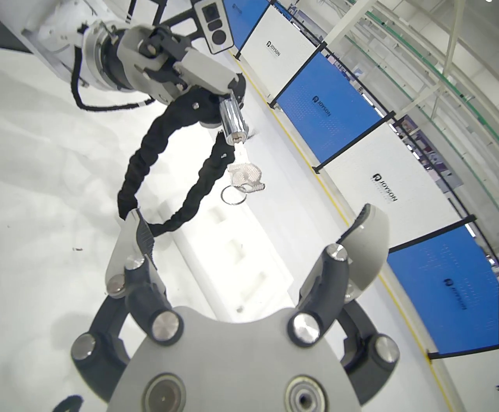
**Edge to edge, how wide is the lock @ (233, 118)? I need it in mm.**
18 millimetres

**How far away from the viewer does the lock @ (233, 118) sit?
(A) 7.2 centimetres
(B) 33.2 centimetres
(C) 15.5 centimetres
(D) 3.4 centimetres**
(C)

